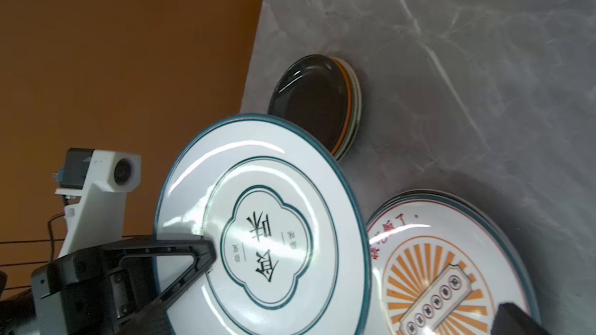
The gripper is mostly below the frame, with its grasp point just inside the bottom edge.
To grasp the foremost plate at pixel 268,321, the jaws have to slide left.
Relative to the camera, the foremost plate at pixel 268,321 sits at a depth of 22 centimetres.
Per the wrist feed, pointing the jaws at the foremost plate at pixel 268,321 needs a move down.
